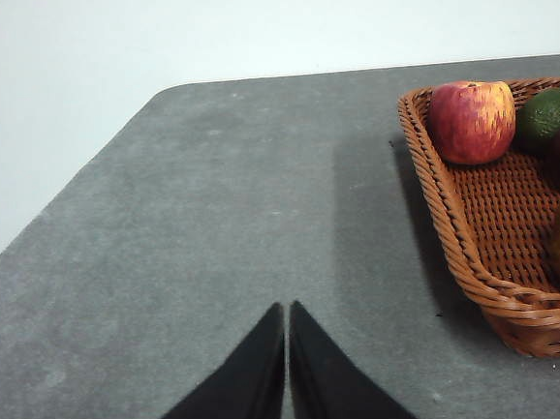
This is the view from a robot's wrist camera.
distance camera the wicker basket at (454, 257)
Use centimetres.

Depth: 22.4 centimetres.

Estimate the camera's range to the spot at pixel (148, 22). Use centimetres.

About 69.2 centimetres.

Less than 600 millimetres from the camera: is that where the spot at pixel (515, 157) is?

Yes

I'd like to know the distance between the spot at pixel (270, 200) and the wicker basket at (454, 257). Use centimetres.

It comes to 19.7 centimetres.

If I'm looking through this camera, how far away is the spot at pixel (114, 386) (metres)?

I'd estimate 0.246 metres.

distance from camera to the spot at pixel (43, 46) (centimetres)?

That's 72.7 centimetres.

